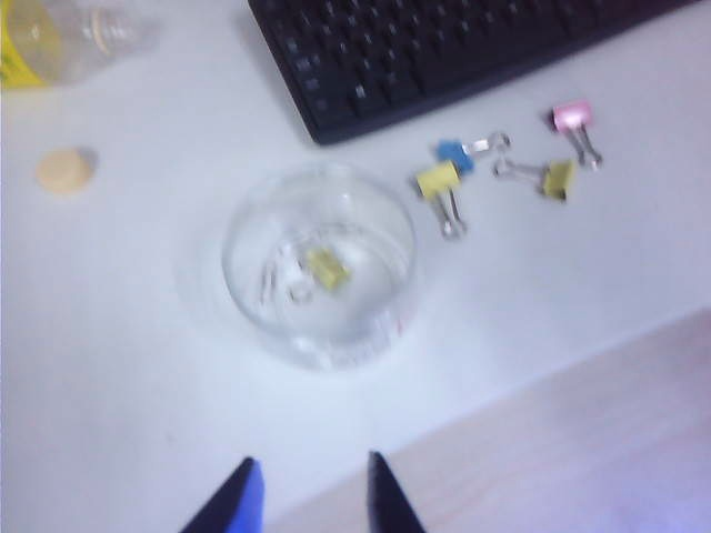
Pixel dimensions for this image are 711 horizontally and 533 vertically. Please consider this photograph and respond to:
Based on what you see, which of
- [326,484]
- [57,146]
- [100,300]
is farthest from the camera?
[57,146]

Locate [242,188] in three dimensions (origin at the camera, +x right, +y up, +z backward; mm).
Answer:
(-84, 55, -347)

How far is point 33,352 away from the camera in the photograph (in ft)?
1.002

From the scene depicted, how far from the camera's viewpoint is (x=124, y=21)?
37.6cm

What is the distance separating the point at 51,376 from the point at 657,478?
1.211 ft

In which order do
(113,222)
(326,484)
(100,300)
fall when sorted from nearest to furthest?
(326,484), (100,300), (113,222)

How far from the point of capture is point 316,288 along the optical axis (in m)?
0.313

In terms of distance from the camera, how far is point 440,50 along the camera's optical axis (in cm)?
35.6

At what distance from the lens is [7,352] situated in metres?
0.306

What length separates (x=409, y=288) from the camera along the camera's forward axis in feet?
1.007

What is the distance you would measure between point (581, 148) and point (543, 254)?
0.282 feet

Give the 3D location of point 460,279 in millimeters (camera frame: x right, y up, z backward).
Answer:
(59, -7, -309)

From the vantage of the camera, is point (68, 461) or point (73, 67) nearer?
point (68, 461)

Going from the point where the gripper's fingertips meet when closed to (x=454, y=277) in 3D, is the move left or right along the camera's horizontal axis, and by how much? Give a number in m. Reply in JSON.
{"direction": "right", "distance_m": 0.065}

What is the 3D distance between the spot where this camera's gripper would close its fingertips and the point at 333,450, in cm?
18.8

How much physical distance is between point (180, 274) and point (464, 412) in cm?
19.3

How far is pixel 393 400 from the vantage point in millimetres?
282

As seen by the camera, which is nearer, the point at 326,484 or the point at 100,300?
the point at 326,484

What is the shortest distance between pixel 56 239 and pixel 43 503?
0.165m

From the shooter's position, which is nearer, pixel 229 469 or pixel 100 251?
pixel 229 469

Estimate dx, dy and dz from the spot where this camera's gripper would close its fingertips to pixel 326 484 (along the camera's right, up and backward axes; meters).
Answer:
(-0.011, -0.076, -0.172)

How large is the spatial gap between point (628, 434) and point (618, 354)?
51 millimetres

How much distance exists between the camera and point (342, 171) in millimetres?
346

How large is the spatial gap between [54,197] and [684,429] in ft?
1.462

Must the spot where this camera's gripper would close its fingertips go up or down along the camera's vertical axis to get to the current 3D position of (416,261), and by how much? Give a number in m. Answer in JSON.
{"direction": "up", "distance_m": 0.042}

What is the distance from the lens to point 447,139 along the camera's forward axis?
1.158ft

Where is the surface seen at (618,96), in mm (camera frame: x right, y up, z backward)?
(179, 121, -358)
